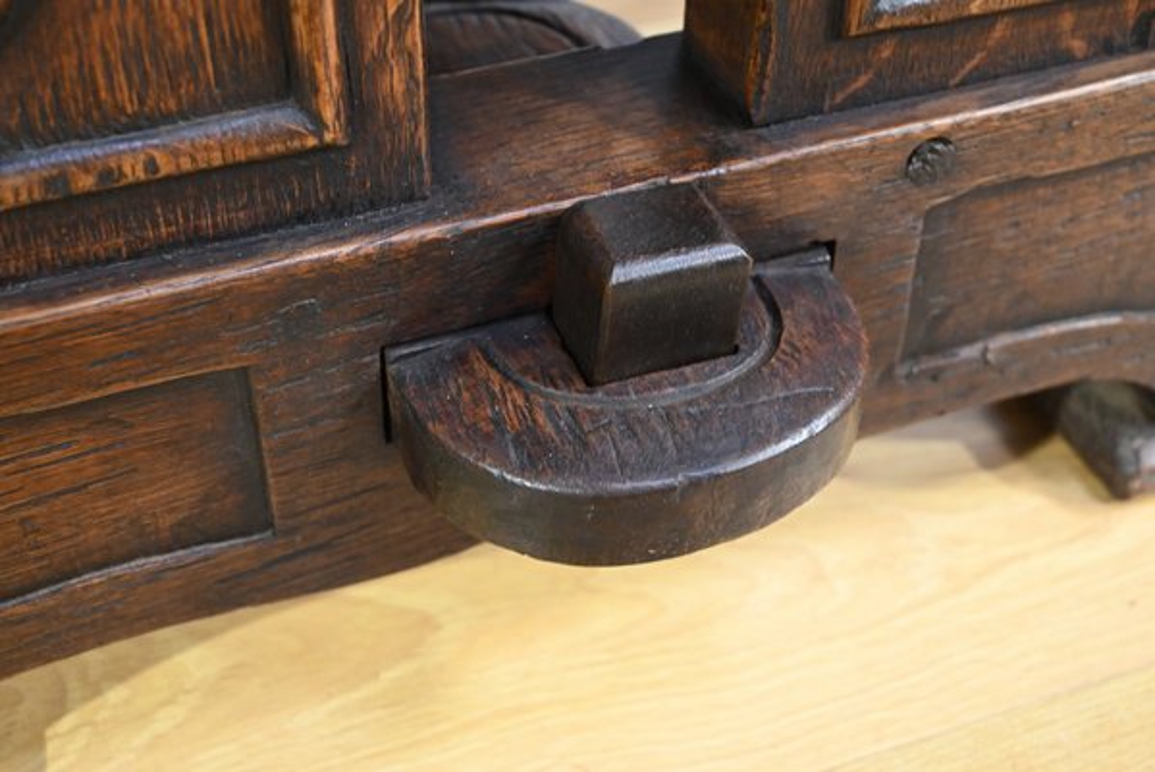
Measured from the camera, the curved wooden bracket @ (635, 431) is 601 mm away.
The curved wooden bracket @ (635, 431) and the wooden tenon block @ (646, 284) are 35 mm apart.
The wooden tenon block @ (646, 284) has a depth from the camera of 593 mm.
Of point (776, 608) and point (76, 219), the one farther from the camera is point (776, 608).
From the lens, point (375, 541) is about 667 mm away.
